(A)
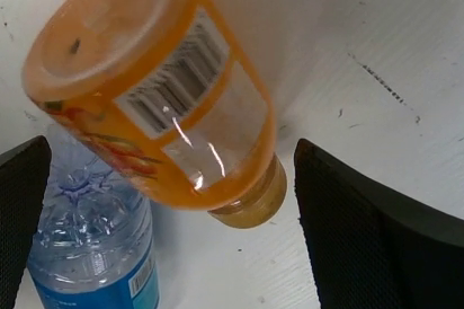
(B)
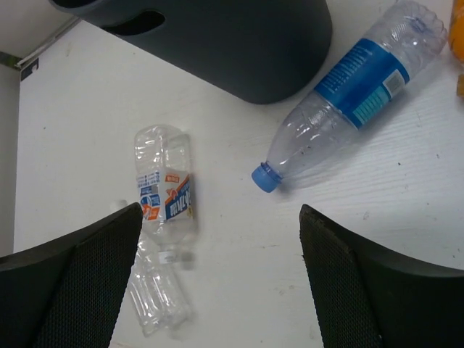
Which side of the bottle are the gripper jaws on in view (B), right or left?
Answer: Left
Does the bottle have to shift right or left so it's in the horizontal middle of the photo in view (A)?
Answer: Right
